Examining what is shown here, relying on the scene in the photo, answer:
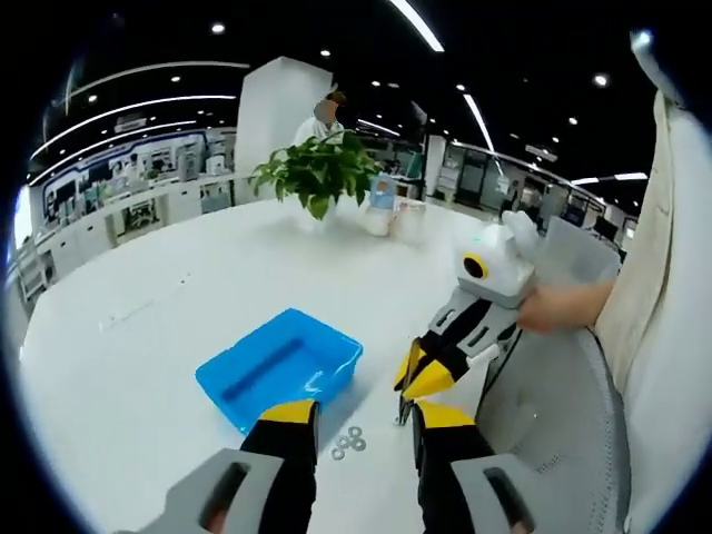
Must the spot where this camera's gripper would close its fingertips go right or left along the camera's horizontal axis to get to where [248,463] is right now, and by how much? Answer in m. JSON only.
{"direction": "left", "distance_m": 0.042}

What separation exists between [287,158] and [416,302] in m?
0.551

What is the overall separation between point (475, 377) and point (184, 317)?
0.494 m

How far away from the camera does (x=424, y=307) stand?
1.485 ft

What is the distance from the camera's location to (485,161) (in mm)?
4212

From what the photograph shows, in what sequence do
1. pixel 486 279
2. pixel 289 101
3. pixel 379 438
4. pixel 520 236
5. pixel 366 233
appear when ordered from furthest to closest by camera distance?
1. pixel 289 101
2. pixel 366 233
3. pixel 379 438
4. pixel 486 279
5. pixel 520 236

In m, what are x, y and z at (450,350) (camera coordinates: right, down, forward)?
(0.074, 0.058, 0.201)

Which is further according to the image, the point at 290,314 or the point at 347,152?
the point at 347,152

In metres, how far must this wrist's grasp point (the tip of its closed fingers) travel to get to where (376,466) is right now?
0.146

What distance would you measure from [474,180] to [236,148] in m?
4.782

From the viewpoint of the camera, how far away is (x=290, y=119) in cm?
225.6

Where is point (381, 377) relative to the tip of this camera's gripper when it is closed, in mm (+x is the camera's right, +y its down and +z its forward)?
(12, 62, 182)

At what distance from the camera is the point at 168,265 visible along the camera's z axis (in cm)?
44.5

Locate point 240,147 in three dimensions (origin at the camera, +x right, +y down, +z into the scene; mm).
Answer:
(-1801, -1968, 2486)

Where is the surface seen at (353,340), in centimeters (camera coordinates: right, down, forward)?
(-1.9, 6.4, 27.7)

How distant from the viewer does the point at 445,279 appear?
0.572 m

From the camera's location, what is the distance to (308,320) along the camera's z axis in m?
0.304

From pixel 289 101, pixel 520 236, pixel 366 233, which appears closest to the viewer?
pixel 520 236

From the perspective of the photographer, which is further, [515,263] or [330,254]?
[330,254]

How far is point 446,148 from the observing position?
461.4 centimetres

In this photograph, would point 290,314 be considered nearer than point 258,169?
Yes

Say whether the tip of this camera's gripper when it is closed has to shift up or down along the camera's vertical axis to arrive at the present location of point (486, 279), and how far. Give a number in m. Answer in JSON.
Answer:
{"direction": "up", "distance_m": 0.066}

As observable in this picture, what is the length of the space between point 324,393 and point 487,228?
9.13 inches

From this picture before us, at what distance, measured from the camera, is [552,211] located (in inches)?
133.85

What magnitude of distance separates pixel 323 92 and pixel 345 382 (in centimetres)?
356.0

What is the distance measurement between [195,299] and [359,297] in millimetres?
331

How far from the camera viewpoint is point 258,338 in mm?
265
